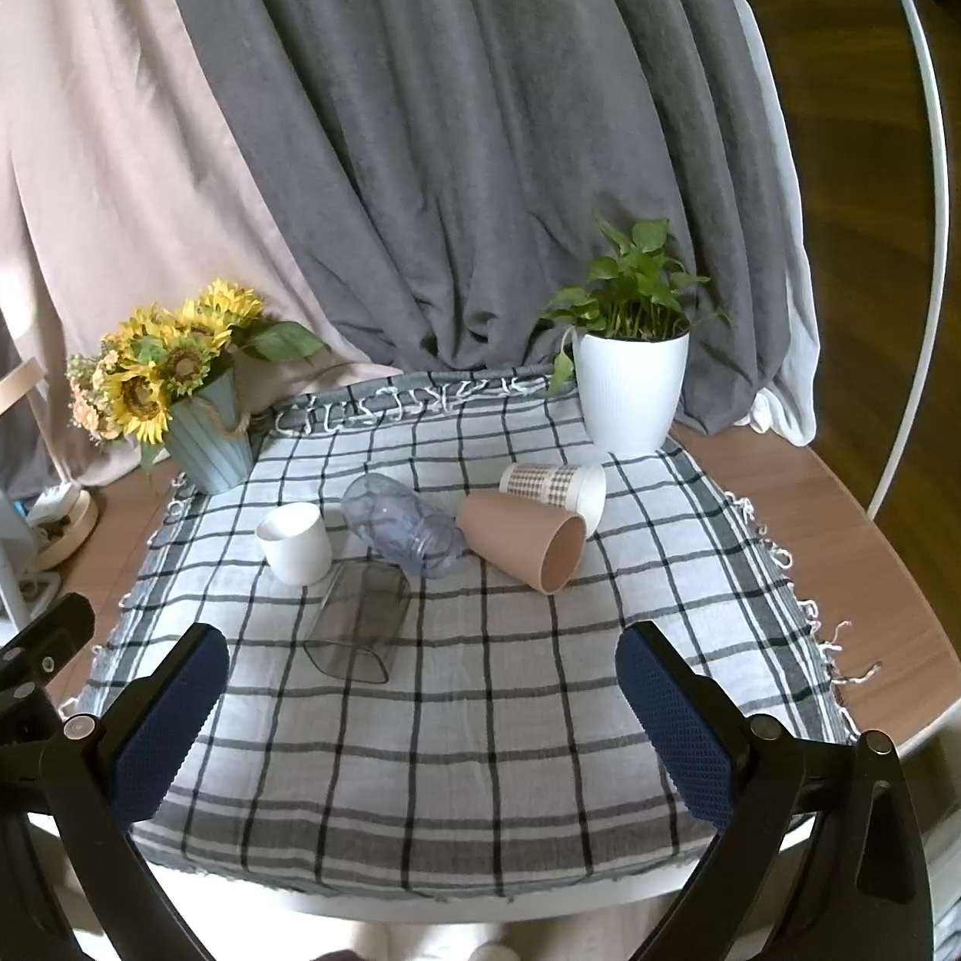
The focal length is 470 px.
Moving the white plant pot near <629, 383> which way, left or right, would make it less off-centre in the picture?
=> left
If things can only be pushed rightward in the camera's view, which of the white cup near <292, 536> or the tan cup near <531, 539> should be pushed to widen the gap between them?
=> the tan cup
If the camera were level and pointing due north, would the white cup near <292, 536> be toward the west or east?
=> west
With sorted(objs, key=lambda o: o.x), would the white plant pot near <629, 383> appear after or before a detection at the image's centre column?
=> after
